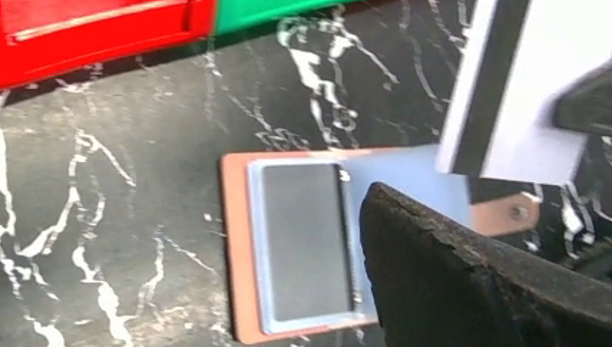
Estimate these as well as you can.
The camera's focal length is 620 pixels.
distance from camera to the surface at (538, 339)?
3.3 inches.

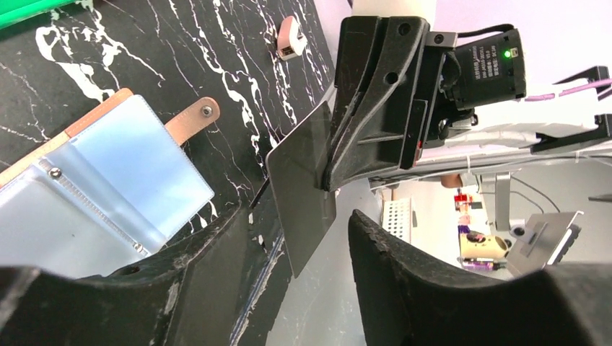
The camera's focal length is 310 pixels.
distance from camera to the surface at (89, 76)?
8.1 inches.

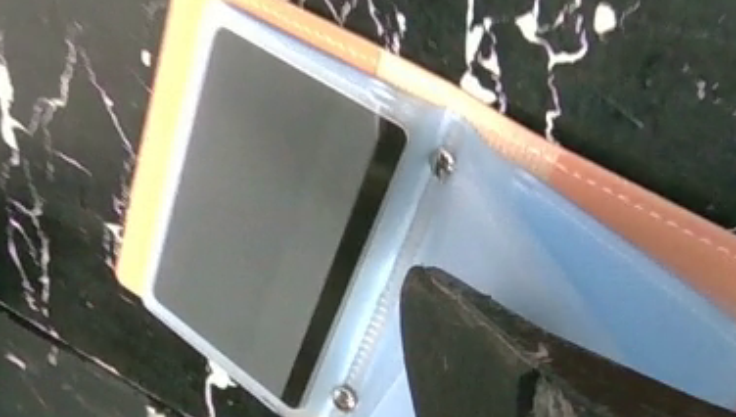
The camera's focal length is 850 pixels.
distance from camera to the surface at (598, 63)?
6.5 inches.

